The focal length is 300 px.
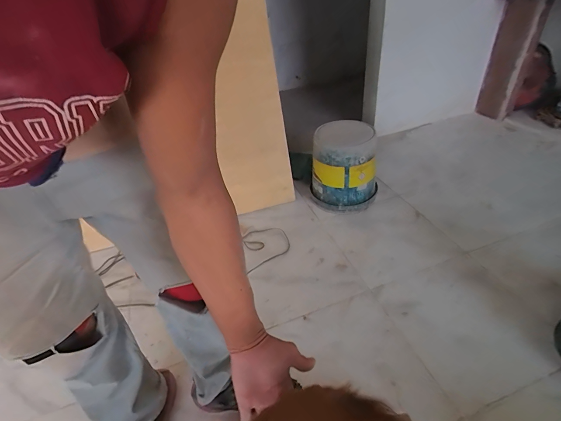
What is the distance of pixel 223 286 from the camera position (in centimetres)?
39.9

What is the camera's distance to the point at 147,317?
1048 mm

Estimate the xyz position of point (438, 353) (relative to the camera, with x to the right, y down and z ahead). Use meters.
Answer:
(0.467, 0.423, 0.880)

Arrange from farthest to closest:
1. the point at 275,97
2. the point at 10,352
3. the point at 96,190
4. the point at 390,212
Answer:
the point at 390,212 > the point at 275,97 > the point at 10,352 > the point at 96,190

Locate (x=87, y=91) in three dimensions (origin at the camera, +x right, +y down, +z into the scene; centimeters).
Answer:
(-11.8, -7.3, 18.1)

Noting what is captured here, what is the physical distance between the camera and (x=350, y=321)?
969 millimetres

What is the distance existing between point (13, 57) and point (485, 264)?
1.358 m

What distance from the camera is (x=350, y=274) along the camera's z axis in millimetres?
1135

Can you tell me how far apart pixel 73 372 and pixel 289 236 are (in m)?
0.901

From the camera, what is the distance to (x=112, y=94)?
0.640 ft

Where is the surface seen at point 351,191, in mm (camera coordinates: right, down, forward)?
(334, -88, 1412)

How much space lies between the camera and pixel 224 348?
0.680m

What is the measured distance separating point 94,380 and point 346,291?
77.2 cm

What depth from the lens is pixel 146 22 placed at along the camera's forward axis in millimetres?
176

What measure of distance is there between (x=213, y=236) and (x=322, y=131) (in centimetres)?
119.3

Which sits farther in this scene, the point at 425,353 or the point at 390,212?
the point at 390,212

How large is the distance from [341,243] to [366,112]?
61.17 inches

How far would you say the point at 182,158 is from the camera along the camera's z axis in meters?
0.296

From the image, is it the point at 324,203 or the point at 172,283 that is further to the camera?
the point at 324,203

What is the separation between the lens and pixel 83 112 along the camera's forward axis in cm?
19.4

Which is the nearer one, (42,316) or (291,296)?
(42,316)

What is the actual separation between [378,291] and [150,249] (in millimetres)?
826

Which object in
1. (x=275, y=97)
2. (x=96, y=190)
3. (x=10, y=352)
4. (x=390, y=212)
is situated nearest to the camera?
(x=96, y=190)
